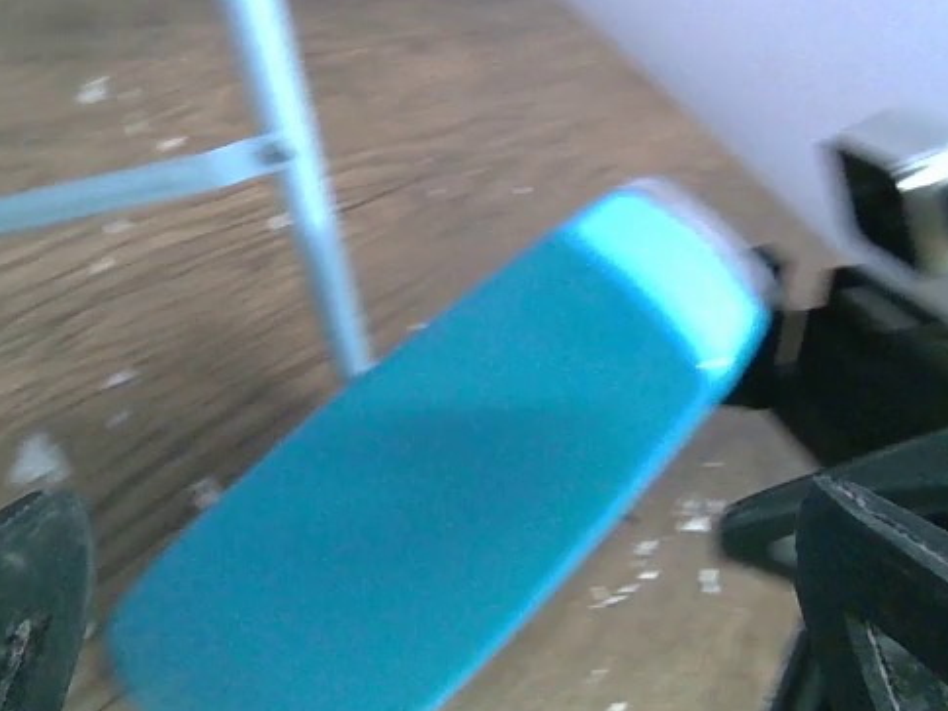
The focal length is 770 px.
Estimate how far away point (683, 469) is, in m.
0.398
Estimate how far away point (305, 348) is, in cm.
33.6
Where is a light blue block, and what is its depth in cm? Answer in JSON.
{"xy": [362, 571], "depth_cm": 15.2}
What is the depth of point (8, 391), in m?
0.265
